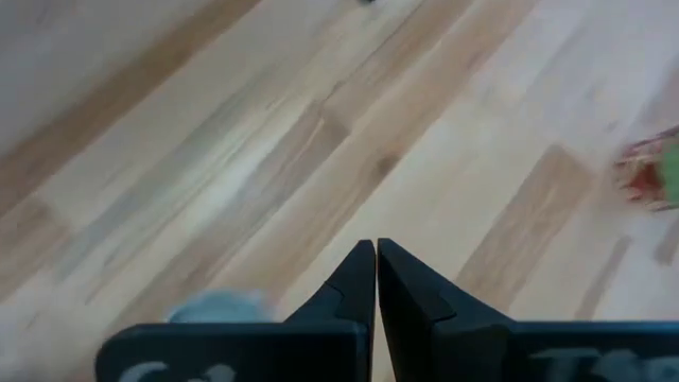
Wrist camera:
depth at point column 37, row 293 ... 8.7 in
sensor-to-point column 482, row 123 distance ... 11.7 in
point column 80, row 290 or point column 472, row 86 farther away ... point column 472, row 86
